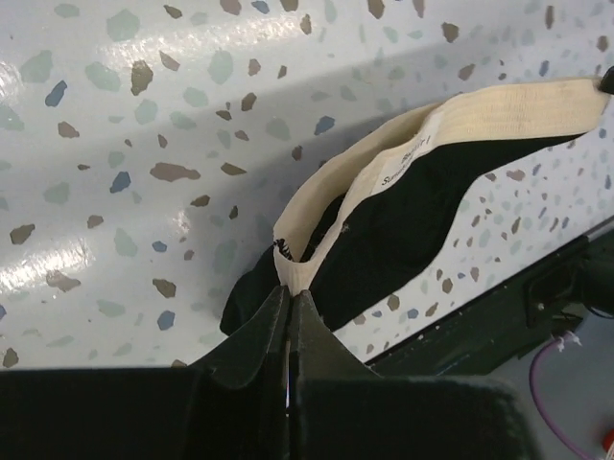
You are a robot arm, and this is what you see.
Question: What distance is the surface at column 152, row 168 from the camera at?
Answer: About 24.0 centimeters.

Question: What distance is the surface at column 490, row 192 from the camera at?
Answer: About 38.8 centimeters.

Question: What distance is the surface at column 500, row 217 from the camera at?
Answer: About 40.6 centimeters.

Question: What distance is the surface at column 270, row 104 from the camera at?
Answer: About 26.2 centimeters.

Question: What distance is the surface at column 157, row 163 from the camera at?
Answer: About 24.1 centimeters.

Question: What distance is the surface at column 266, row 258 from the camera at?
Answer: About 28.3 centimeters.

